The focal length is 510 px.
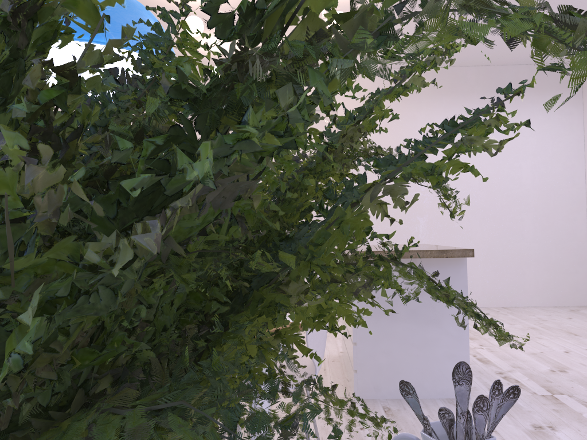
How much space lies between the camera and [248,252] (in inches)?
9.2

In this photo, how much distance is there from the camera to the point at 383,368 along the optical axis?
287 cm

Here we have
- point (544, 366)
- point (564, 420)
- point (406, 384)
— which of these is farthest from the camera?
point (544, 366)

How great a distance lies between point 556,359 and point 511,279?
2577mm

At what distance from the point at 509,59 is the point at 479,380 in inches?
167

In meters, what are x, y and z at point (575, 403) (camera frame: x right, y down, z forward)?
(1.52, 0.99, 2.74)

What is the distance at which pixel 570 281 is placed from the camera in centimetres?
609

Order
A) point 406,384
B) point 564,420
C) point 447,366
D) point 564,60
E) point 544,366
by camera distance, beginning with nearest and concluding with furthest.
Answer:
1. point 406,384
2. point 564,420
3. point 447,366
4. point 544,366
5. point 564,60

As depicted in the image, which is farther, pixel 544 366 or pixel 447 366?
pixel 544 366

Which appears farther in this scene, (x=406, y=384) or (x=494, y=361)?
(x=494, y=361)

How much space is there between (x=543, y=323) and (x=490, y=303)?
1.08m

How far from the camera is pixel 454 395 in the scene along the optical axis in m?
2.86

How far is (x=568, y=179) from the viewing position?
611 centimetres

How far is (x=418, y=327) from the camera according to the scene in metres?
2.87

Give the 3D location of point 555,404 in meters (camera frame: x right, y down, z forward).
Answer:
(1.41, 0.99, 2.72)

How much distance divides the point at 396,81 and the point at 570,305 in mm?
6723

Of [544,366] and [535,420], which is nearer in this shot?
[535,420]

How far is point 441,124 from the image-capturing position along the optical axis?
22cm

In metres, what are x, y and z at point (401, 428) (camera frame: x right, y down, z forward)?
(0.52, 1.00, 2.44)

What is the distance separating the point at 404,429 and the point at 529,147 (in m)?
4.76

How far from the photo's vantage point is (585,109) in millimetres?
6080

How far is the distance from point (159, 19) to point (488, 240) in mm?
4393

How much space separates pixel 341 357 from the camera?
384cm
